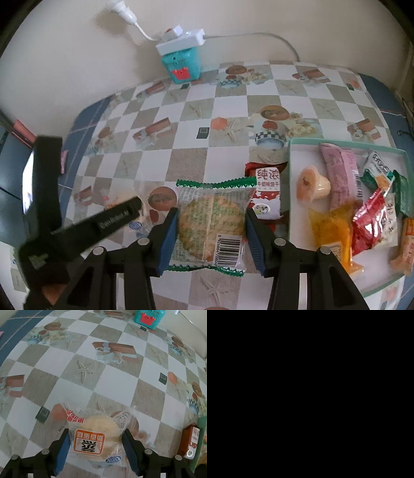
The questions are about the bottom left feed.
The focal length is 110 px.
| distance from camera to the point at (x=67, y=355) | 20 cm |
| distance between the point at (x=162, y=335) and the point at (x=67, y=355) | 29 cm |
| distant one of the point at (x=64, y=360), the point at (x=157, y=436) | the point at (x=64, y=360) |
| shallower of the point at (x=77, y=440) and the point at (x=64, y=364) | the point at (x=77, y=440) |
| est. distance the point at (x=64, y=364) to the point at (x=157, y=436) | 22 cm |
